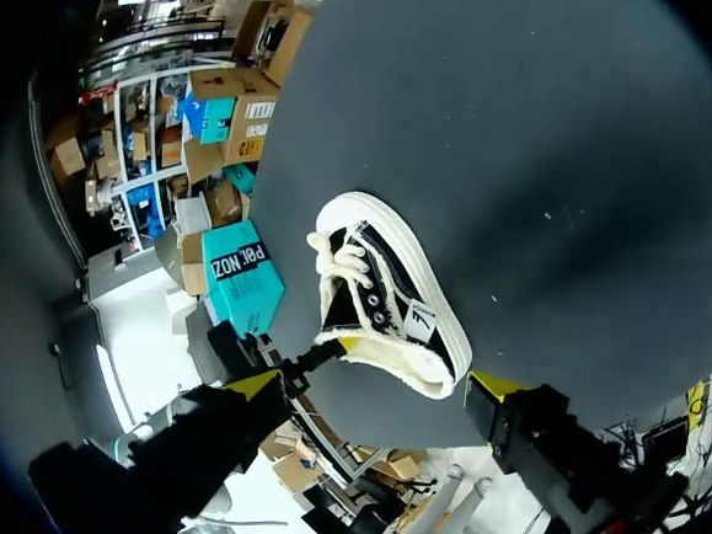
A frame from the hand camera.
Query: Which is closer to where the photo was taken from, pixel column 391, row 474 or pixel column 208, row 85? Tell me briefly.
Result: Pixel column 208, row 85.
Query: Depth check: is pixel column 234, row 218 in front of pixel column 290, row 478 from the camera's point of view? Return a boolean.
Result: false
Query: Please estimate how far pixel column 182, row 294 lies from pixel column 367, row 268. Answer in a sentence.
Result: My estimate is 3.43m.
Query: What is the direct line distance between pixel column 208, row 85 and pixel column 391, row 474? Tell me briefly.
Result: Looks like 2.91m.
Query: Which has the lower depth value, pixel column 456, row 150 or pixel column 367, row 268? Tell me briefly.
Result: Pixel column 456, row 150.
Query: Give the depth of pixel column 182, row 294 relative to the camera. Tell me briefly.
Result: Approximately 2.80m.
